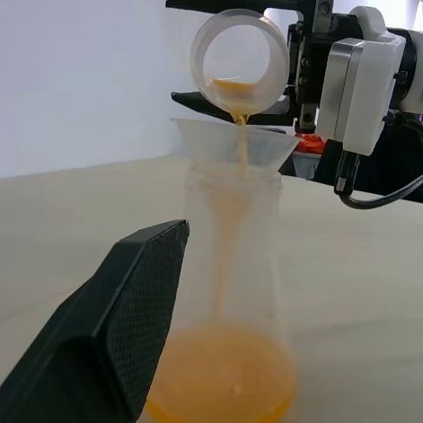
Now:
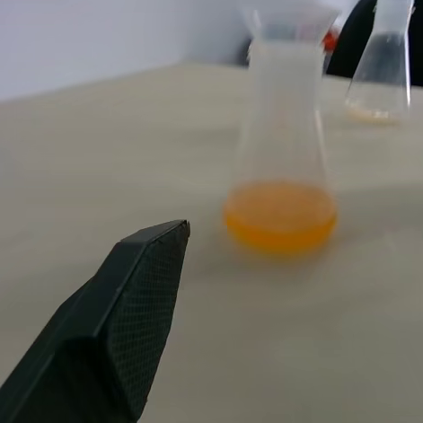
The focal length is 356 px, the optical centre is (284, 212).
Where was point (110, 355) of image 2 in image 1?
on the gripper
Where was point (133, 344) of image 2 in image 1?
on the gripper
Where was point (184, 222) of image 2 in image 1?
on the gripper
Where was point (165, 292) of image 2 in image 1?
on the gripper
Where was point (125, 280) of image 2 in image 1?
on the gripper
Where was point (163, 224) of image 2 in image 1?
on the gripper
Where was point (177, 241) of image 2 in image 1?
on the gripper
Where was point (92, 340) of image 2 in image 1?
on the gripper
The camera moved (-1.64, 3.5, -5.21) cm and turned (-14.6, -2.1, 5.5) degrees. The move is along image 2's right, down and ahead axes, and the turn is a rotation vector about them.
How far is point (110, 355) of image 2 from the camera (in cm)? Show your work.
In image 1: it moves with the camera, so can't triangulate
Depth by eye ~ 5.7 cm
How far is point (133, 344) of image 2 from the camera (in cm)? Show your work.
In image 1: it moves with the camera, so can't triangulate
Depth by eye ~ 6.4 cm
